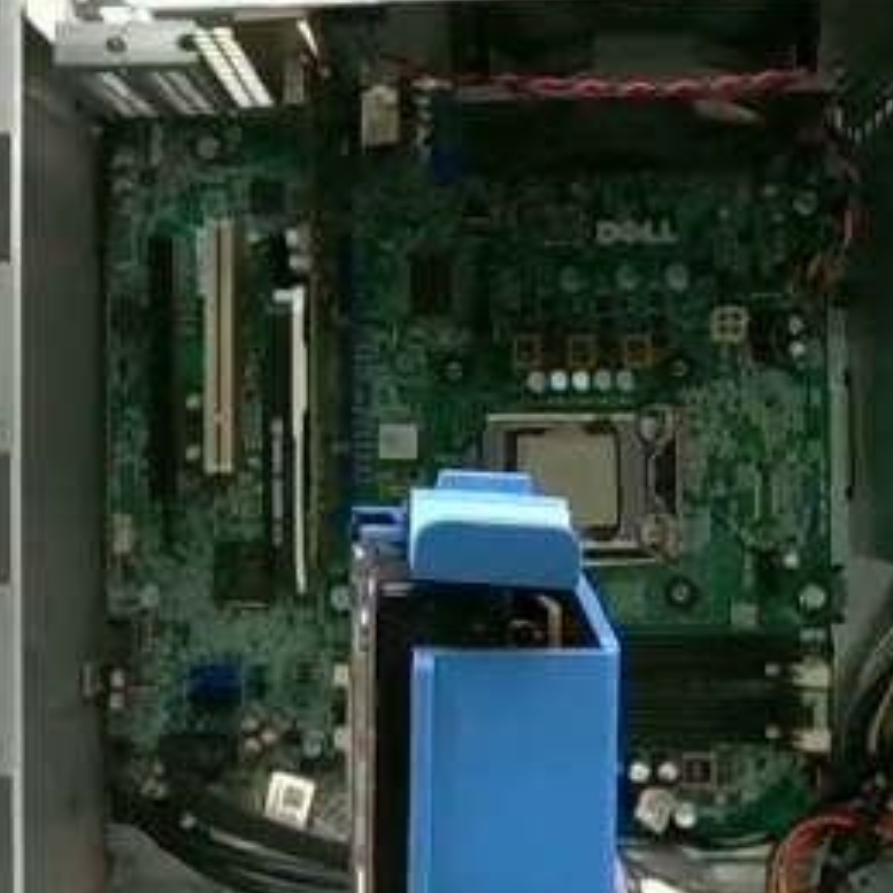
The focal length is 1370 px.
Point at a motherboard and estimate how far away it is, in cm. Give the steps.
Pixel: (367, 291)
Edges: (112, 463), (829, 463)
Apparent span = 829 - 112 = 717 px
Physical span ≈ 24.2 cm
Distance from the camera = focal length · physical span / apparent span = 1370 · 24.2 / 717 = 46.2 cm
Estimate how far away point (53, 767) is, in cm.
42.0
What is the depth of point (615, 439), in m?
0.45
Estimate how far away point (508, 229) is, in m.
0.46
